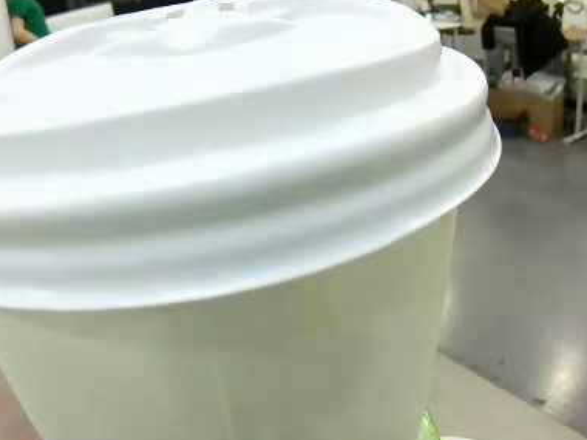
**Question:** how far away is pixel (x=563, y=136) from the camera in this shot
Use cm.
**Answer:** 421.7

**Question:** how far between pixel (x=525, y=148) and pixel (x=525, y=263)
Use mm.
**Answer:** 1749

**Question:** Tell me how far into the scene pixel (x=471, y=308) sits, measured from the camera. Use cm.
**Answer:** 229.8

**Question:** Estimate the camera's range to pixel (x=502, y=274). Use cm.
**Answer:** 251.1

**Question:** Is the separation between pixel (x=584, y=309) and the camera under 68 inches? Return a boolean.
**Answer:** false

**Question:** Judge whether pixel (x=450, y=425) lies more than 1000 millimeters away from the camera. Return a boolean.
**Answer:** true

